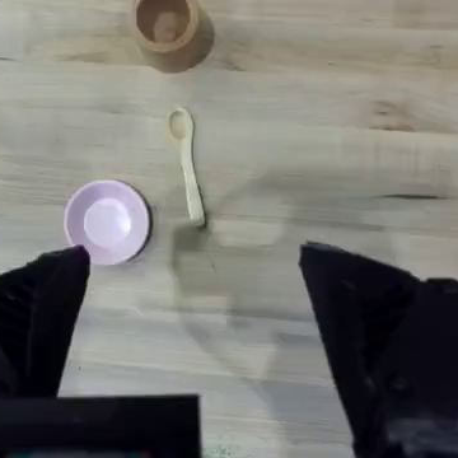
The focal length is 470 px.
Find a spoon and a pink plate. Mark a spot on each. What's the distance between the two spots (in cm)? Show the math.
Spoon: at (181, 121), depth ≈ 43.1 cm
Pink plate: at (107, 224), depth ≈ 43.5 cm
Gap in the image plane ≈ 11.8 cm
Depth gap = 43.5 − 43.1 = 0.4 cm
Total distance = √(gap in the image plane² + depth gap²) = √(11.8² + 0.4²) = 11.8 cm
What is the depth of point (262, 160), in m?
0.427
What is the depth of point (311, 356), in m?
0.430
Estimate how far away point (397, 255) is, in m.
0.421
